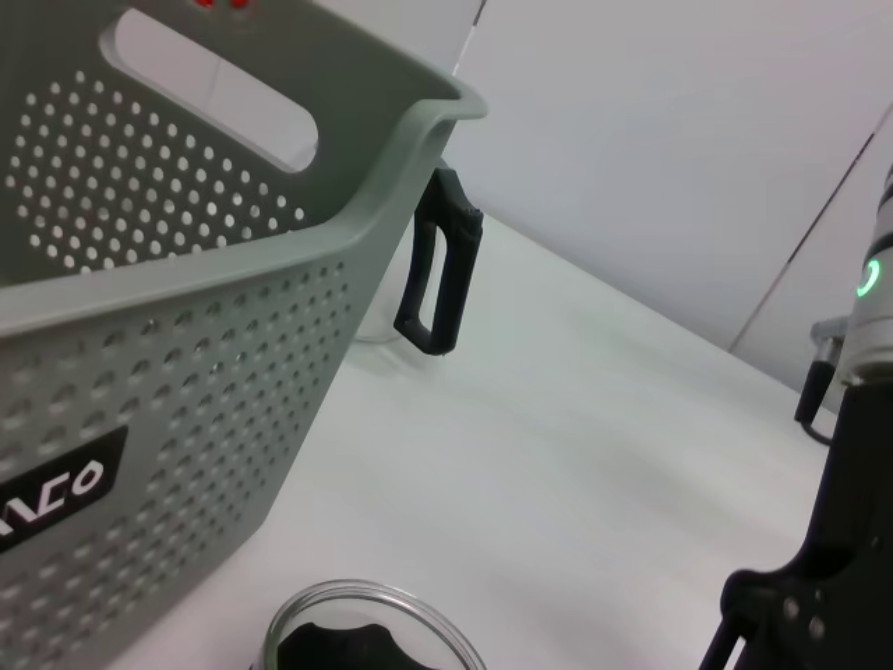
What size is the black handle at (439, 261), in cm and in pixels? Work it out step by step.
Physical size ≈ 10.2 cm
Opposite edges: (419, 347), (459, 180)
Size in the image = sqrt((459 - 419)^2 + (347 - 180)^2) = 172 px
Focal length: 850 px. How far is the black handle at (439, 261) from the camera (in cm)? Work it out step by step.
Distance from the camera = focal length * physical size / size in the image = 850 * 10.2 / 172 = 50.4 cm
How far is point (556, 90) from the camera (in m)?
0.86
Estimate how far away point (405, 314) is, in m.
0.51
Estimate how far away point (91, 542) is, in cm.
20.7
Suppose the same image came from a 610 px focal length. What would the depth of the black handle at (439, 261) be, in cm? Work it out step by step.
Distance from the camera = focal length * physical size / size in the image = 610 * 10.2 / 172 = 36.2 cm
